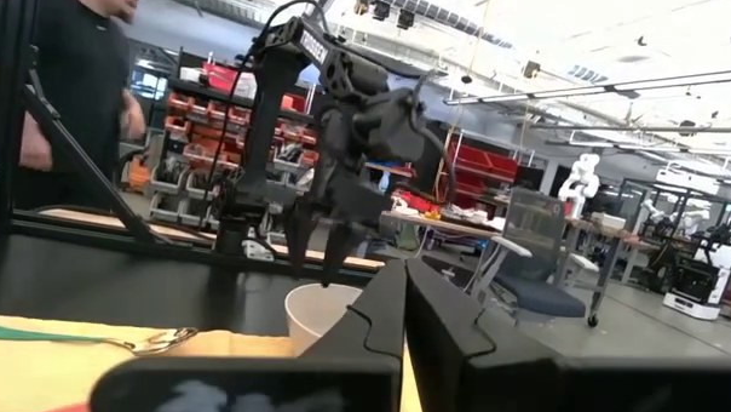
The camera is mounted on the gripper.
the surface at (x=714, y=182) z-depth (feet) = 16.0
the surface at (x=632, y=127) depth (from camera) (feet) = 16.7
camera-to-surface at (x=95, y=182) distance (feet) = 2.0
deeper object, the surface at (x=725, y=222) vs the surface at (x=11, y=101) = surface at (x=725, y=222)
